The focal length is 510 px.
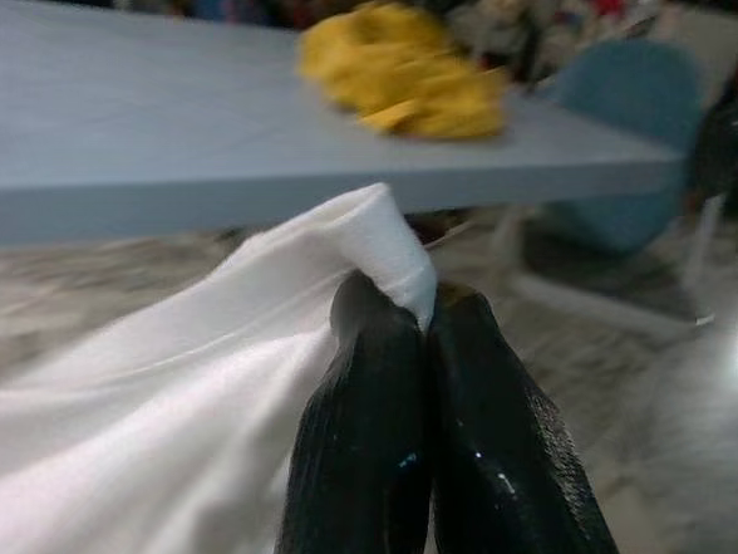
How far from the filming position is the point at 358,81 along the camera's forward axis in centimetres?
49.1

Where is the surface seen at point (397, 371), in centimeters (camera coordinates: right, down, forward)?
(0.4, 1.2, 6.7)

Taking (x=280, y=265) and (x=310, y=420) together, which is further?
(x=280, y=265)

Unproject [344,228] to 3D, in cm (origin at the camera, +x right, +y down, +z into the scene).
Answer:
(-0.4, -0.8, 8.9)

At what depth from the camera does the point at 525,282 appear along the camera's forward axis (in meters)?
0.94

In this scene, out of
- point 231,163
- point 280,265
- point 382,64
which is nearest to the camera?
point 280,265

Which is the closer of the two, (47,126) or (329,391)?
(329,391)

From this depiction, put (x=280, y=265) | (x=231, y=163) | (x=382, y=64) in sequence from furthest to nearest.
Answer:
(x=382, y=64) > (x=231, y=163) > (x=280, y=265)

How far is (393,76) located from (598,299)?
2.038 feet

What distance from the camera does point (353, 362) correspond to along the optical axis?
68 millimetres

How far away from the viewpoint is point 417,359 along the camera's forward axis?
0.231 ft

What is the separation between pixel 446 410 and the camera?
0.207 ft

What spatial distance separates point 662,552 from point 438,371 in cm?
105.7

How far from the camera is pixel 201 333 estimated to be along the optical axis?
12.6cm

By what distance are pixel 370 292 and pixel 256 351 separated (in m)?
0.04

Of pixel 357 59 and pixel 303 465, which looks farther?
pixel 357 59

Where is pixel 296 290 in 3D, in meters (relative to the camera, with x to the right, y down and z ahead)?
(-0.016, 0.003, 0.111)

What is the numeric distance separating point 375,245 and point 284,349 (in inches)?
1.44

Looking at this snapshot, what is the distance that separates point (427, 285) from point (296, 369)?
0.04 m

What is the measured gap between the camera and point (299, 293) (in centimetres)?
11.1

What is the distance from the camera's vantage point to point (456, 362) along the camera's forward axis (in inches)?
2.67

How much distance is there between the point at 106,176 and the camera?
1.060 ft
